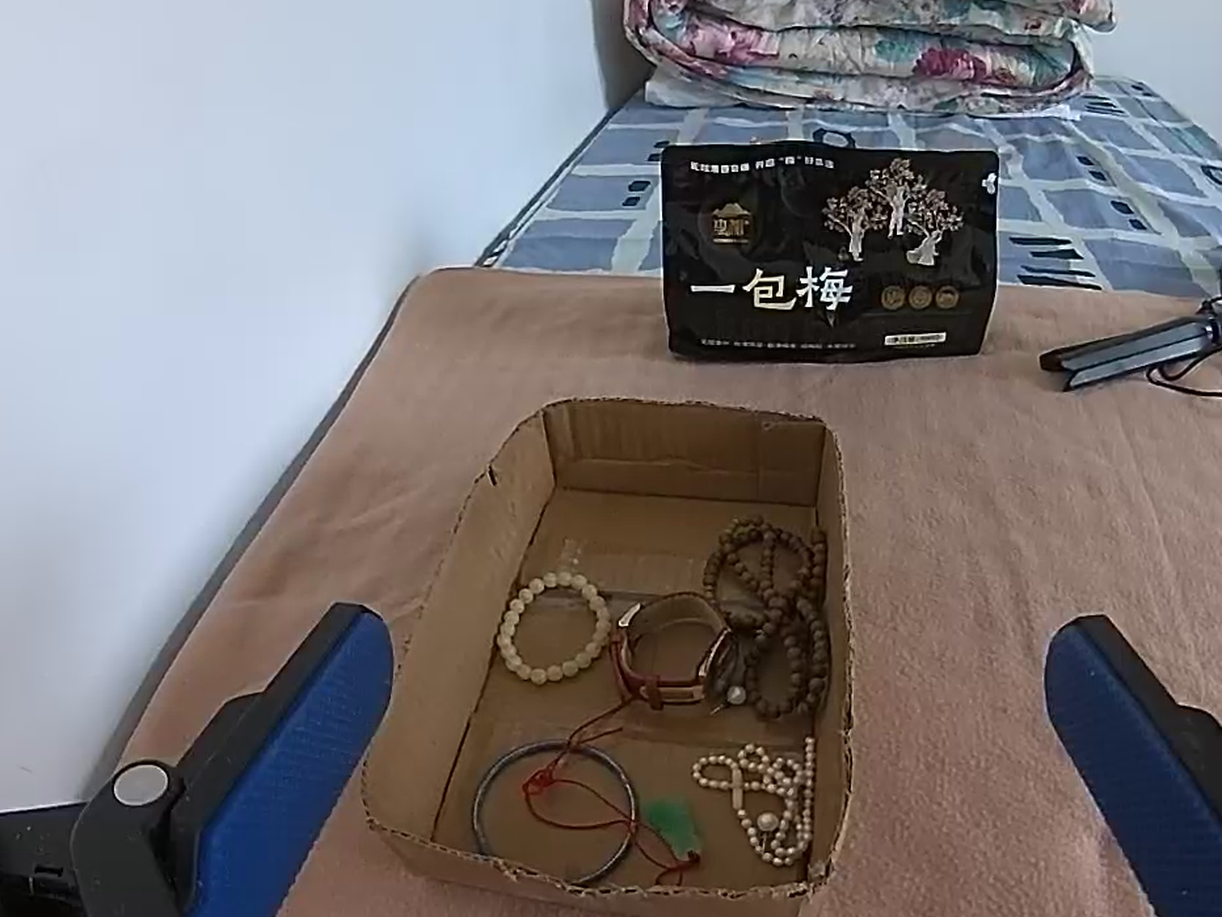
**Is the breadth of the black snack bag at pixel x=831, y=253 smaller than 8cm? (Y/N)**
N.

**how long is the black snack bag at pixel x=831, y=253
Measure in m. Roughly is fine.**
Estimated 0.24m.

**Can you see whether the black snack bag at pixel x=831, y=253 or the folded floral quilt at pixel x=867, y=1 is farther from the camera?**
The more distant is the folded floral quilt.

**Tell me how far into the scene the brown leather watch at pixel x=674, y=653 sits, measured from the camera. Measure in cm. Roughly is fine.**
Approximately 37cm.

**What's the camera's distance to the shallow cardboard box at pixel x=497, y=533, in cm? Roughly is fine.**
It's 39cm away.

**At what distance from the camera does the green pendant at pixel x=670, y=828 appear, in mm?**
It's 290mm away.

